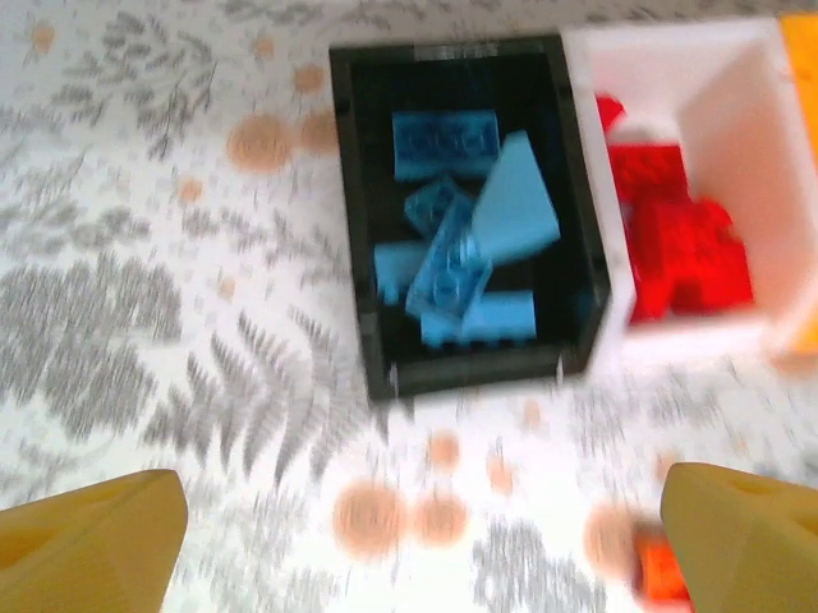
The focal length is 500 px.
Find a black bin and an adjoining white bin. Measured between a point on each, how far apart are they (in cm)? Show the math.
Black bin: pixel (352, 216), depth ≈ 23.1 cm
Adjoining white bin: pixel (754, 128), depth ≈ 27.5 cm
Gap in the image plane ≈ 22.6 cm
Depth gap = 27.5 − 23.1 = 4.4 cm
Total distance = √(gap in the image plane² + depth gap²) = √(22.6² + 4.4²) = 23.0 cm
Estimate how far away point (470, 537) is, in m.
0.29
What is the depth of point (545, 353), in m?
0.26
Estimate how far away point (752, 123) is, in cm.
27.6
